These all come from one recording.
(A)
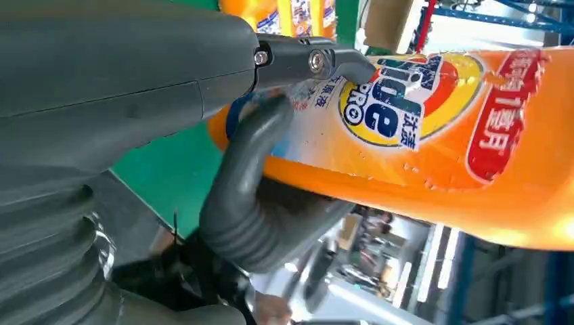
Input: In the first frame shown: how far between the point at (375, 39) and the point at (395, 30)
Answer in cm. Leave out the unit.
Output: 7.5
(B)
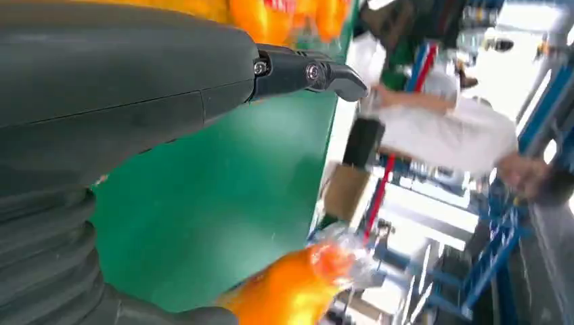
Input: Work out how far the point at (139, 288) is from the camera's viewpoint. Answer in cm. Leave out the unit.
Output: 39.4
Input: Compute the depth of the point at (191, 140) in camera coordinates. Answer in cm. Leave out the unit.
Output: 39.4
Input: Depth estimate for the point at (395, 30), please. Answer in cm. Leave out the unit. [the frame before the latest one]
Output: 93.4
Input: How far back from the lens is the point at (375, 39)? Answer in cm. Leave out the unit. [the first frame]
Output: 98.8
